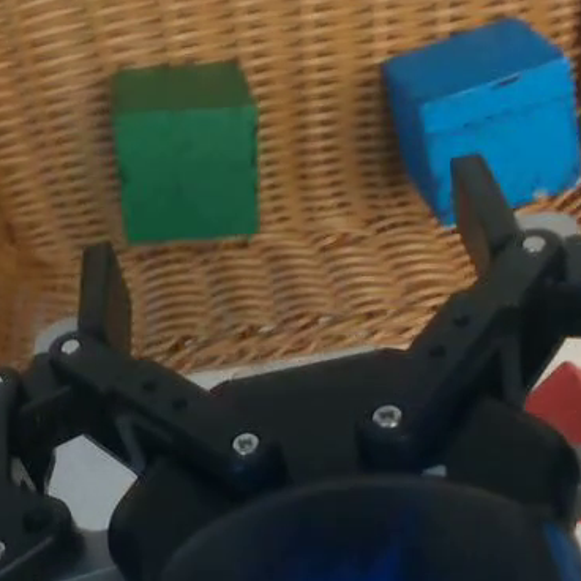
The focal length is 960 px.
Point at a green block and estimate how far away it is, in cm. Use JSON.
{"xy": [183, 120], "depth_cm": 32.5}
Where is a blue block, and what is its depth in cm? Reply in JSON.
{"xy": [488, 90], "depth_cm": 32.5}
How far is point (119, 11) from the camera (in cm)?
35.8
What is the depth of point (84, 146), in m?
0.384
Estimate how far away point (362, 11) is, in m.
0.361
